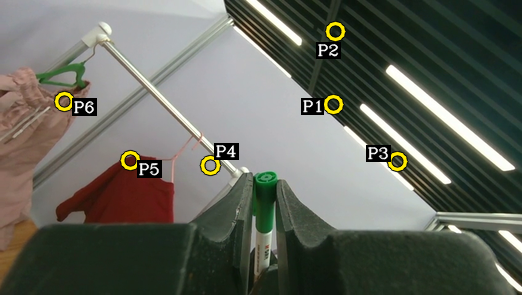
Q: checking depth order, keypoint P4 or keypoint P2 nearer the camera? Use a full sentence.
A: In the depth comparison of keypoint P4 and keypoint P2, the closer one is keypoint P4.
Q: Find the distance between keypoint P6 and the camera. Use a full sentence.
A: From where the picture was taken, keypoint P6 is about 635 mm away.
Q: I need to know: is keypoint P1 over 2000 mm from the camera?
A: yes
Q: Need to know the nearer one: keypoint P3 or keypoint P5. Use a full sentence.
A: Out of keypoint P3 and keypoint P5, closest to the camera is keypoint P5.
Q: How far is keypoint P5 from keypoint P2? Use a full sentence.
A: As the crow flies, keypoint P5 to keypoint P2 is 2123 mm.
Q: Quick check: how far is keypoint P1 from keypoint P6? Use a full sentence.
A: The segment joining keypoint P1 and keypoint P6 has a length of 3143 mm.
